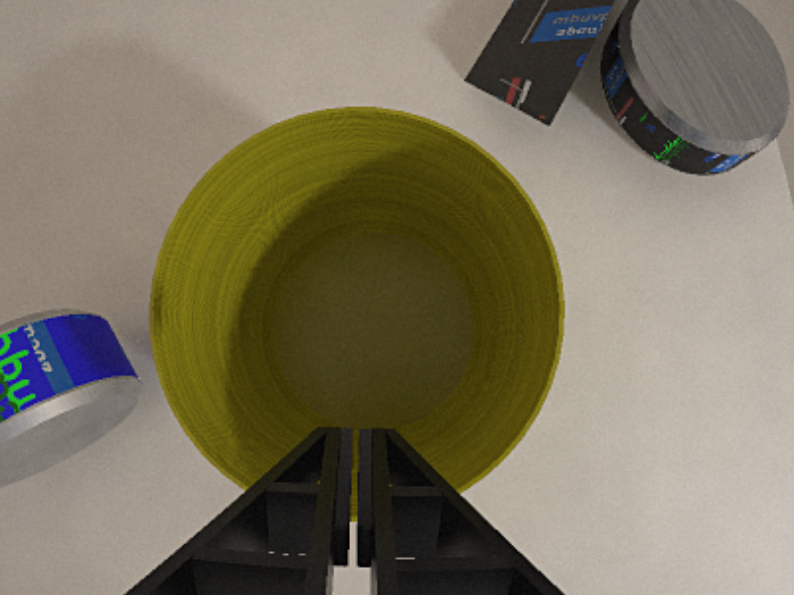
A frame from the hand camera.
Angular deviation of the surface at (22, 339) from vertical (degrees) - 46°
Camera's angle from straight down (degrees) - 7°
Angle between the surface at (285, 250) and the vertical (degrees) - 10°
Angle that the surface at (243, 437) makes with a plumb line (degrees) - 6°
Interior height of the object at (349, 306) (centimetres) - 8.5 centimeters
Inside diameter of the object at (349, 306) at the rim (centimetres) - 9.8 centimeters
